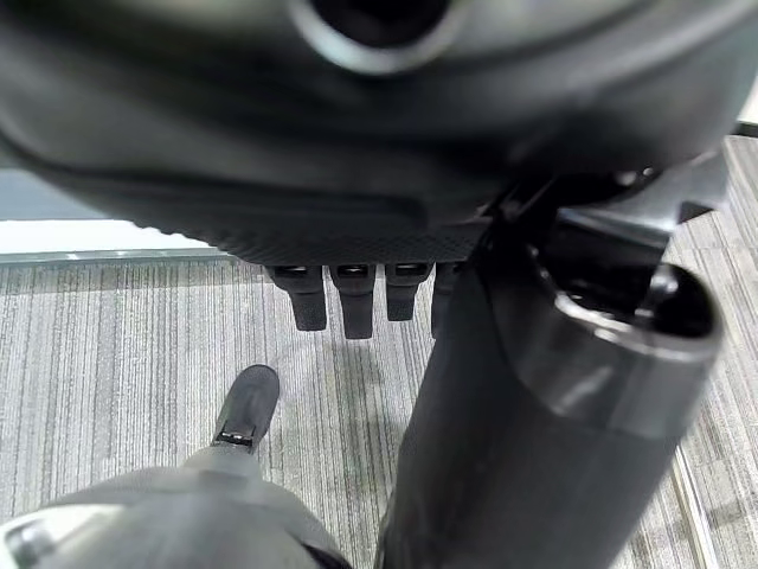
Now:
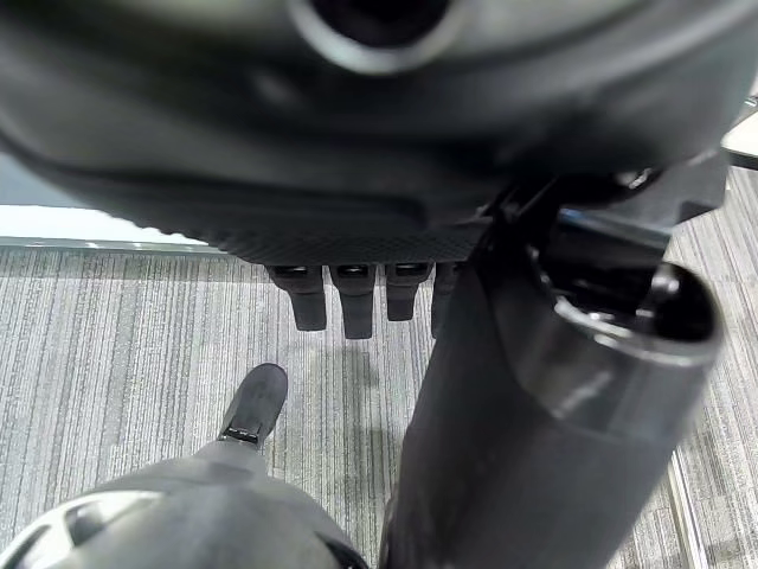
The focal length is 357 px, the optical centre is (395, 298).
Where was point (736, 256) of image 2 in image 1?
[720, 222]
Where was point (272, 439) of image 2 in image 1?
[268, 440]
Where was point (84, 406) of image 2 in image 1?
[72, 422]
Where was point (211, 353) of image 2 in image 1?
[198, 359]
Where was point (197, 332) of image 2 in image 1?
[181, 338]
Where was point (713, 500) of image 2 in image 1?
[712, 465]
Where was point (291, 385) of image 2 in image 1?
[284, 385]
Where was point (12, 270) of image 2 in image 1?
out of view
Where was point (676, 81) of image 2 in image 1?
on the gripper
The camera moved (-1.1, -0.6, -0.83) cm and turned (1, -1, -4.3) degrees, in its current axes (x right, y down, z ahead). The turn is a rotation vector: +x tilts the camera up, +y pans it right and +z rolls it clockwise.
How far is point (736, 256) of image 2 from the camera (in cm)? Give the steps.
Match in image 1: (720, 222)
Lens distortion: small
With the camera's turn undone = (720, 222) rotated by (-1, 1, 4.3) degrees = (735, 252)
Parallax in y = 252 - 256 = -4 px, too small to triangulate
Estimated depth: about 81.4 cm
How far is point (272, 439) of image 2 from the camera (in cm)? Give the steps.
Match in image 1: (268, 440)
Lens distortion: small
With the camera's turn undone = (268, 440) rotated by (-1, 1, 4.3) degrees = (264, 437)
Parallax in x = 264 - 272 = -8 px, too small to triangulate
Estimated depth: about 56.8 cm
